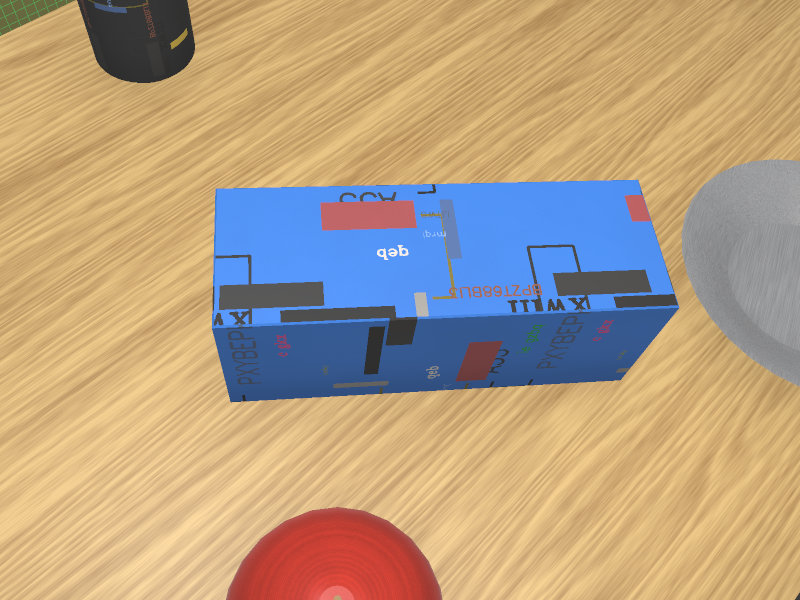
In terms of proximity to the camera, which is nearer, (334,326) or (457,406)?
(334,326)

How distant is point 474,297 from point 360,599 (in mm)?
129

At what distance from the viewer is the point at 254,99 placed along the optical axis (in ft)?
1.552

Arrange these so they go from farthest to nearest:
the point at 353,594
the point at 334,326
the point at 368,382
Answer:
the point at 368,382 → the point at 334,326 → the point at 353,594

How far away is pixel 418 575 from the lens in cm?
27.7

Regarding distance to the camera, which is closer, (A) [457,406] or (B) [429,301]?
(B) [429,301]

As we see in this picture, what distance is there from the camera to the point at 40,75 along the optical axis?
0.467m

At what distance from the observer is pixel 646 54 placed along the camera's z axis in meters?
0.527

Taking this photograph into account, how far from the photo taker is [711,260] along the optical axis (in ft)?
1.408

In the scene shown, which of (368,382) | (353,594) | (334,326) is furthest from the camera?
(368,382)

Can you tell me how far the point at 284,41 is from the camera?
1.644 ft

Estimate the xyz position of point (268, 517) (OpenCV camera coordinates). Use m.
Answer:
(-0.059, 0.098, 0.346)

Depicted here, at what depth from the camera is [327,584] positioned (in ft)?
0.857

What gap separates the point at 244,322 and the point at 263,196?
6.4 centimetres

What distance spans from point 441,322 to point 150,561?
0.163m

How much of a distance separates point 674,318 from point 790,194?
116mm

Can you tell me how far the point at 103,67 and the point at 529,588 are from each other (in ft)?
1.241

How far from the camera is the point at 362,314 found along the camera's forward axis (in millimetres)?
315

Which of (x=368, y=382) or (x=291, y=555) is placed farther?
(x=368, y=382)

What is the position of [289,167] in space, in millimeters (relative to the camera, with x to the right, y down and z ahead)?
(-65, -77, 449)

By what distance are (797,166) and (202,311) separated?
0.355 m

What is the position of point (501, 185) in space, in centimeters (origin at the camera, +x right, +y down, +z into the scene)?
(4.7, -5.3, 35.6)

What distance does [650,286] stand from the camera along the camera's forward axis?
335mm
